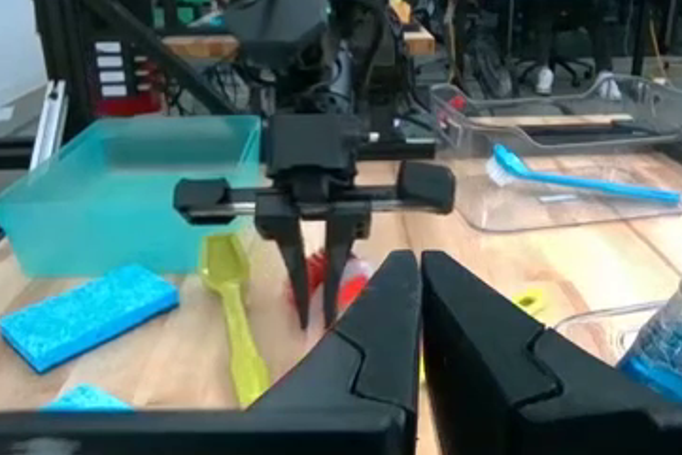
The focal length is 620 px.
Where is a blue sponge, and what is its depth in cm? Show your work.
Pixel: (63, 325)
Edges: (15, 348), (160, 276)
Span in pixels = √((160 − 15)² + (348 − 276)²) = 162 px
Actual span ≈ 10.5 cm
Distance = focal length × actual span ÷ span in pixels = 620 × 10.5 ÷ 162 = 40.2 cm
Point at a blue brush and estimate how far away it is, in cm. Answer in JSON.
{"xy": [509, 170], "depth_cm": 56.4}
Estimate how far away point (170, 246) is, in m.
0.489
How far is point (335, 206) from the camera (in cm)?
39.2
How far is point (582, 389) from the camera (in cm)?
6.1
